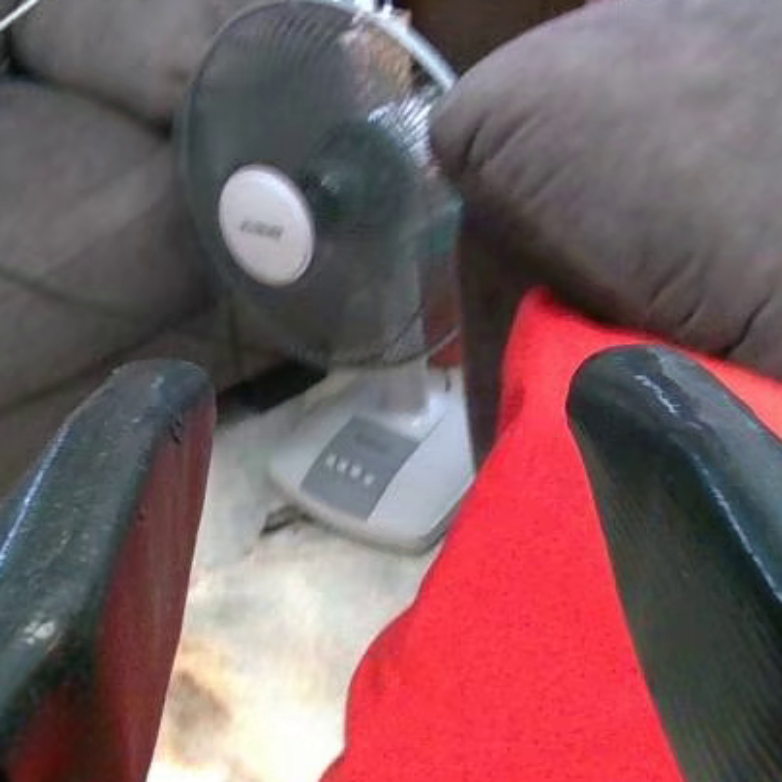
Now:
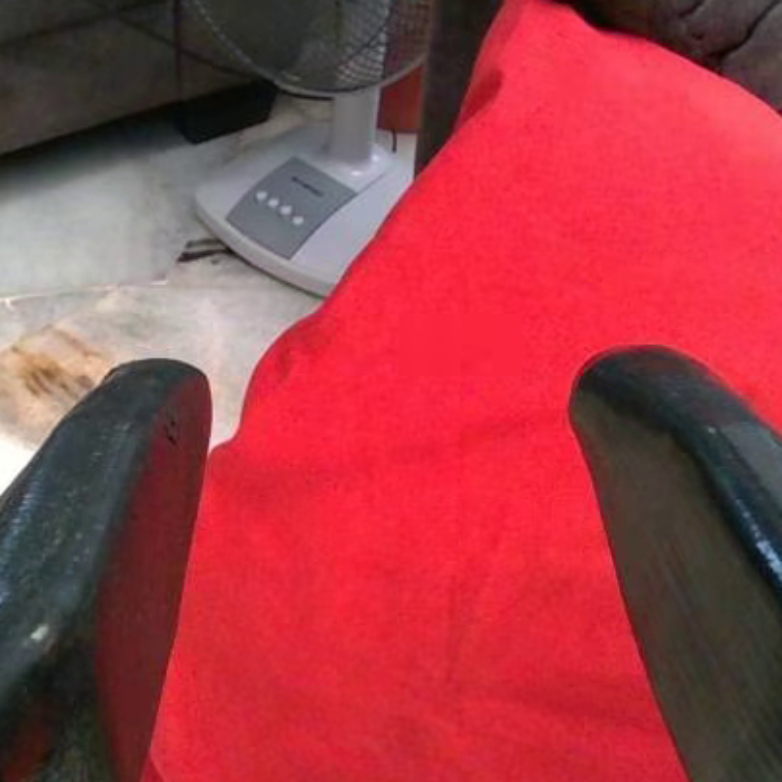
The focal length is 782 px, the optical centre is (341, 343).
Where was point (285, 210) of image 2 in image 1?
[355, 471]
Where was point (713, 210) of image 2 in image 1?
hidden
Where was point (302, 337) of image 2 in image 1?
[393, 649]
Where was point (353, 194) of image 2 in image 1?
[416, 444]
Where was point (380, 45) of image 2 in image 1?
[417, 324]
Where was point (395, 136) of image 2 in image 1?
[447, 373]
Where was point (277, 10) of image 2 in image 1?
[320, 315]
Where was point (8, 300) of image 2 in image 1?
hidden
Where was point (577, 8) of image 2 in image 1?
[586, 316]
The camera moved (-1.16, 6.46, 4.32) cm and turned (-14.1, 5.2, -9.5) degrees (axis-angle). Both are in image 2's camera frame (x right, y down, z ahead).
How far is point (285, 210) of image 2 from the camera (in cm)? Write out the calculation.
Match in image 1: (355, 471)
Lens distortion: small
With the camera's turn undone = (355, 471) rotated by (14.1, -5.2, 9.5) degrees = (279, 273)
Parallax in y = 273 - 210 = 63 px
Pixels from centre = 273 - 343 = -70 px
Depth = (focal length * move down - pixels from centre * move ahead) / parallax = (782 * 6.46 - (-70) * 4.32) / 63 = (5051.72 - (-302.4)) / 63 = 5354.12 / 63 = 85.0 cm
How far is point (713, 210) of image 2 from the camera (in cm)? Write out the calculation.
Match in image 1: hidden, so can't triangulate
Estimated depth ~ 30.6 cm
